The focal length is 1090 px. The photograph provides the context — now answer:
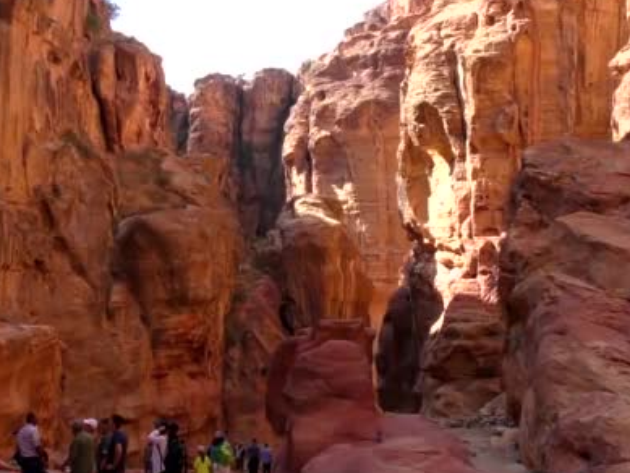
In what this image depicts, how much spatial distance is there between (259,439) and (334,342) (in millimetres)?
22708

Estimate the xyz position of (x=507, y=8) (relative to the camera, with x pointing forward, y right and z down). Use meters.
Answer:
(45.56, 8.03, -9.49)

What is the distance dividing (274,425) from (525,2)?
25855 mm

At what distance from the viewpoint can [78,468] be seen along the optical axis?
13.8m

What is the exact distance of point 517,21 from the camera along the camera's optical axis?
44.6 meters

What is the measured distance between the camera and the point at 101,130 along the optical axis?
40393mm

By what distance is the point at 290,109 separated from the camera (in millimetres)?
74419

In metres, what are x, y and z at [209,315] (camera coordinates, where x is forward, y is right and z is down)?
(38.55, -3.73, 2.78)

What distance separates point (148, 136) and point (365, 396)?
27580 mm

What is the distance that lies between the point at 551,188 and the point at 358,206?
44.0 m

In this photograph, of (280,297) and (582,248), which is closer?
(582,248)

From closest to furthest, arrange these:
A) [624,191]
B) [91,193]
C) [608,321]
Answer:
1. [608,321]
2. [624,191]
3. [91,193]

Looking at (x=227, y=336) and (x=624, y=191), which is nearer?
(x=624, y=191)

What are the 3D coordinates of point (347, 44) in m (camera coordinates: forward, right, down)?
(68.34, 2.03, -12.04)

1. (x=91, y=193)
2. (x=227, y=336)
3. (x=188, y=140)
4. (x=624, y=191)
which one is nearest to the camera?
(x=624, y=191)

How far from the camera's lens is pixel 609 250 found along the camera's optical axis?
1703 centimetres

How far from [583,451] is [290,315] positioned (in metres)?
36.3

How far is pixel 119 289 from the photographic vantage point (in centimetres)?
3578

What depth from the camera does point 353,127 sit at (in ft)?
211

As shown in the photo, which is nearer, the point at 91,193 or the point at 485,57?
the point at 91,193

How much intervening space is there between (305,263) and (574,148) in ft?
95.4

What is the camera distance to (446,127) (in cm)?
4752

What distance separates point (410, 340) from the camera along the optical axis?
47.8m
